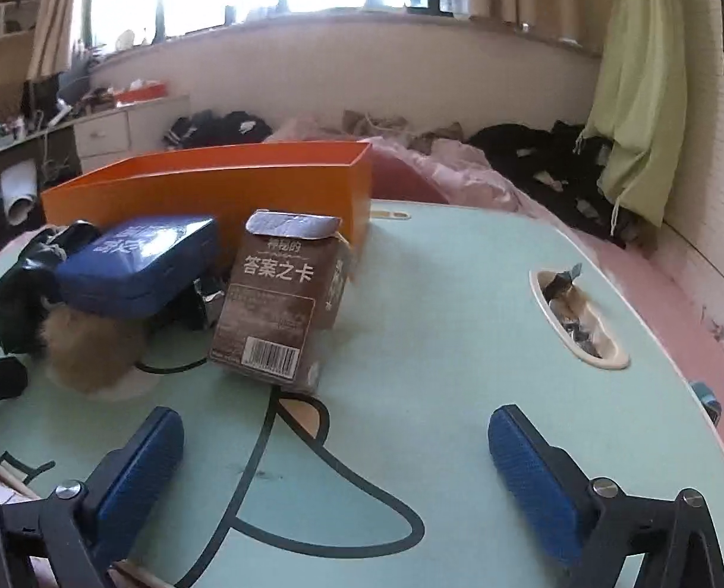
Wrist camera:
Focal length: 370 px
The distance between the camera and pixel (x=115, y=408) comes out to 121 mm.
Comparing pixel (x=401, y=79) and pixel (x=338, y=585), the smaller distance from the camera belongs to pixel (x=338, y=585).
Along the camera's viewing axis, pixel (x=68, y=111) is 1220 mm out.
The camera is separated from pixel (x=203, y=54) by 1243 mm.
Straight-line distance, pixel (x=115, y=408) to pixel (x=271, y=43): 1523 mm.
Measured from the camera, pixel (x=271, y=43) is 1196 mm away.
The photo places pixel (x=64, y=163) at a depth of 1265 mm.
